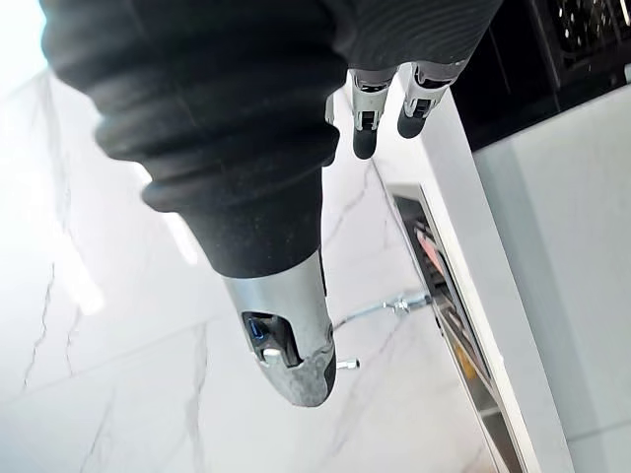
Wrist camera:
[request] What distance separates the spot at pixel [534, 438] from the camera? (Unit: centimeters) Answer in JSON.
[reply] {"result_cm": 33.0}
[request] Please report the distance between the lens and the spot at pixel [182, 316]. (Unit: centimeters) Answer in JSON.
[reply] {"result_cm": 82.7}
[request] how far away is the spot at pixel [467, 258] from the camera in this shot
(Unit: centimeters) Answer in JSON.
[reply] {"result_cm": 31.6}
[request] the spot at pixel [506, 228] vs the spot at pixel [75, 245], which is further away
Answer in JSON.
[reply] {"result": "spot at pixel [75, 245]"}
[request] the depth at the spot at pixel [224, 25]? (Unit: centimeters) Answer in JSON.
[reply] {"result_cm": 4.0}
[request] the camera and the spot at pixel [578, 380] more than 60 cm apart? Answer in JSON.
[reply] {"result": false}
